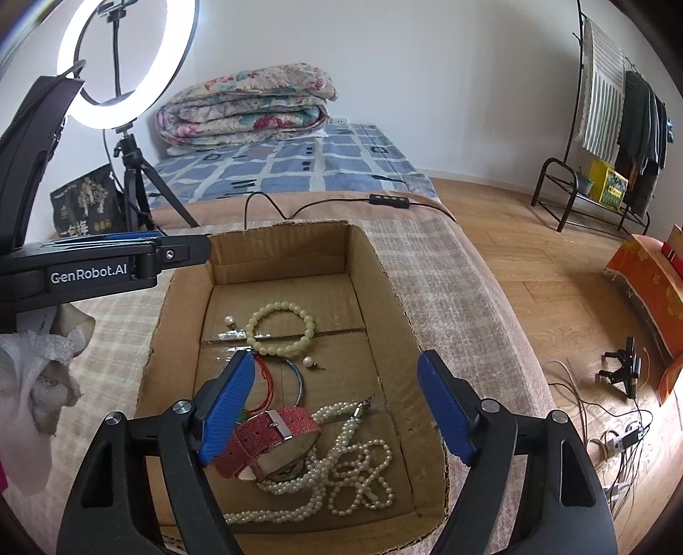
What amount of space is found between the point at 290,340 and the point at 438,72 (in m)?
1.58

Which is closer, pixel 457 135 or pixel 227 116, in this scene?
pixel 227 116

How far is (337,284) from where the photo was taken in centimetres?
27.2

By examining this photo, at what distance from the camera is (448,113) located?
1.20m

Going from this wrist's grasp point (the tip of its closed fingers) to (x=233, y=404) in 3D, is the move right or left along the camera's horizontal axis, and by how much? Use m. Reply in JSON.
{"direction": "left", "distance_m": 0.040}

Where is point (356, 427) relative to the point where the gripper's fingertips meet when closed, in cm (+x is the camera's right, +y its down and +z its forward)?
(1.3, 6.1, 2.9)

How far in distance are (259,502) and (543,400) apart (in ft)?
0.84

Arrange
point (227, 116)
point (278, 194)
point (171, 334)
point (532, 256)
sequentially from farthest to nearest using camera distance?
1. point (532, 256)
2. point (227, 116)
3. point (278, 194)
4. point (171, 334)

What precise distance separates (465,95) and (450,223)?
1339 millimetres

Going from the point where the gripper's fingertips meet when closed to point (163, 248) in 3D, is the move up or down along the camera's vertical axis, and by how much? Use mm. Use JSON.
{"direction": "up", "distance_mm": 55}

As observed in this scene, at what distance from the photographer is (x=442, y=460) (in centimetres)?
10.1

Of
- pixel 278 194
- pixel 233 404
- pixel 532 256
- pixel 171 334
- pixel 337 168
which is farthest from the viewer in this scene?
pixel 532 256

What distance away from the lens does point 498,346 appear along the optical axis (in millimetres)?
203

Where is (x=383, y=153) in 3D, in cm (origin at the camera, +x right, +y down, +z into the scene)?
(15.6, -42.8, 77.7)

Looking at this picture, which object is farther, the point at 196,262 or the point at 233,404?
the point at 196,262

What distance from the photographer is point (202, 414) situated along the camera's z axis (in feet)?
0.23

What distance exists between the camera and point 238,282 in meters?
0.27

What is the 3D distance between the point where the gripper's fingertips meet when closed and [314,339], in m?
0.10

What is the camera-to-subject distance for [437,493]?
93mm

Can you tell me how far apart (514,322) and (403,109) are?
141.2 centimetres

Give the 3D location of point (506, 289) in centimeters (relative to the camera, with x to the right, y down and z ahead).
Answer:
(57.5, 1.9, 75.2)

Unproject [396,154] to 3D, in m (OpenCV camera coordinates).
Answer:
(0.197, -0.419, 0.764)

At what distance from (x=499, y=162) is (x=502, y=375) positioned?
174.8 cm

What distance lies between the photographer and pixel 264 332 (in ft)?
0.74

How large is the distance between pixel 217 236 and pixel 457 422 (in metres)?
0.25

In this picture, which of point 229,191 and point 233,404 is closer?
point 233,404

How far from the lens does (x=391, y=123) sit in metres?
1.28
